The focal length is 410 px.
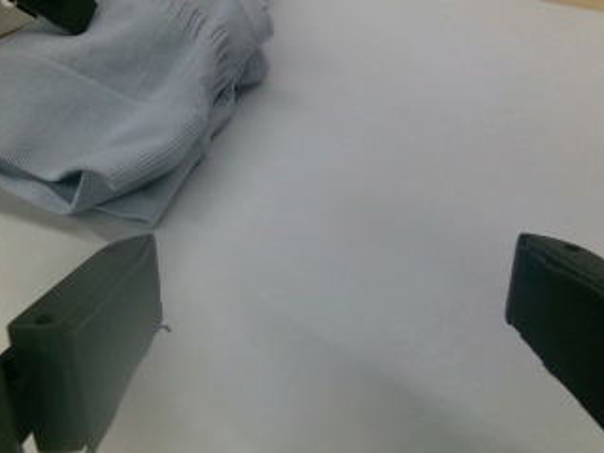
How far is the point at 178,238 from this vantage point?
187 mm

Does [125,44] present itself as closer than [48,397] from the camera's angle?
No

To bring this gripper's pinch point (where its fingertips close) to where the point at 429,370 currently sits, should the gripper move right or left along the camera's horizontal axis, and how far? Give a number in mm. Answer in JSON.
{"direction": "right", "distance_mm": 37}

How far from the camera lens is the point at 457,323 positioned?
0.15 meters

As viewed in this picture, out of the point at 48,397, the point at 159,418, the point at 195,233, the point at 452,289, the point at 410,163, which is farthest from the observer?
the point at 410,163

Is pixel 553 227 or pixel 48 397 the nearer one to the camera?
pixel 48 397

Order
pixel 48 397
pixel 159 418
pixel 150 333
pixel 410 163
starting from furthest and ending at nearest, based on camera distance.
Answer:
pixel 410 163 → pixel 159 418 → pixel 150 333 → pixel 48 397

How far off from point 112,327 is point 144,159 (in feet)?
0.41

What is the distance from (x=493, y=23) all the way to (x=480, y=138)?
0.13 metres

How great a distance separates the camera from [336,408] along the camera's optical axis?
0.14m

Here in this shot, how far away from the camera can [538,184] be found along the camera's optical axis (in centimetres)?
19.5

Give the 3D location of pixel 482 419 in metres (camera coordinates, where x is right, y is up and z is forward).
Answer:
(0.058, -0.062, 0.132)

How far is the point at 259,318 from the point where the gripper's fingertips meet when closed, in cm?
6.0

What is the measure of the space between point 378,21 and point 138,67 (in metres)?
0.19

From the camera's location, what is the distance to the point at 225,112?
0.777ft

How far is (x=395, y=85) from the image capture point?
254 millimetres

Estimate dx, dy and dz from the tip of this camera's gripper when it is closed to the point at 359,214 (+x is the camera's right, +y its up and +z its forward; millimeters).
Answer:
(19, 12, 78)

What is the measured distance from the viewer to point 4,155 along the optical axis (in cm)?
18.5

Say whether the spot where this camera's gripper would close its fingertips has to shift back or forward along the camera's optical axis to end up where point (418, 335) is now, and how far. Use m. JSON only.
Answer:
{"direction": "forward", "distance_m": 0.039}

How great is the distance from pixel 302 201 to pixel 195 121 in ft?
0.21

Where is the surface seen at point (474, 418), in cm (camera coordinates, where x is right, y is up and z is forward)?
(5.6, -6.2, 13.3)

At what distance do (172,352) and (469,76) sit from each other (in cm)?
23.1

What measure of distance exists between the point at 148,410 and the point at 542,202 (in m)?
0.18

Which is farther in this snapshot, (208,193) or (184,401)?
(208,193)

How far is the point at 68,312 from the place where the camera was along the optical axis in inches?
2.45

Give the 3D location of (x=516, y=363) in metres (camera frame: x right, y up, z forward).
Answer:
(0.074, -0.048, 0.143)

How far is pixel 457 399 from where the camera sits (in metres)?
0.14
